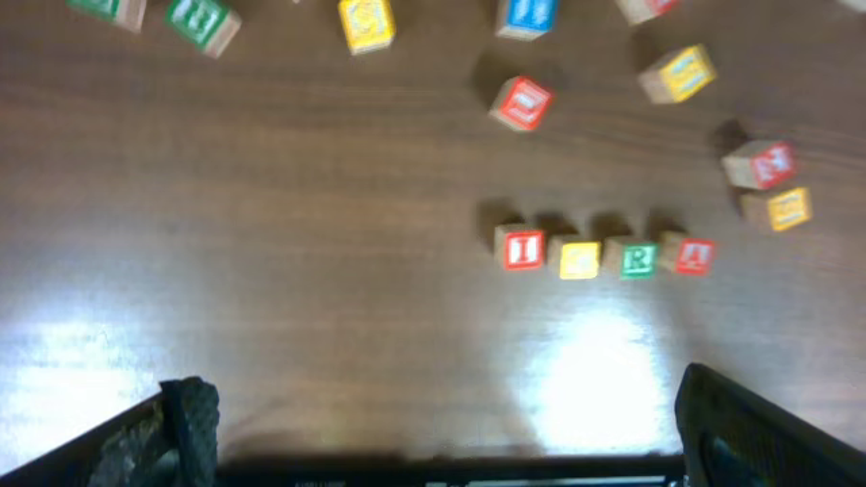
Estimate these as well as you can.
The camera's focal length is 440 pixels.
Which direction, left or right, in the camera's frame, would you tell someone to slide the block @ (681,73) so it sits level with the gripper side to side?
left

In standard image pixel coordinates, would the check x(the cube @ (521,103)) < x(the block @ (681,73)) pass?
yes

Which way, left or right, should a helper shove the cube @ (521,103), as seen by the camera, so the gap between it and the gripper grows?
right

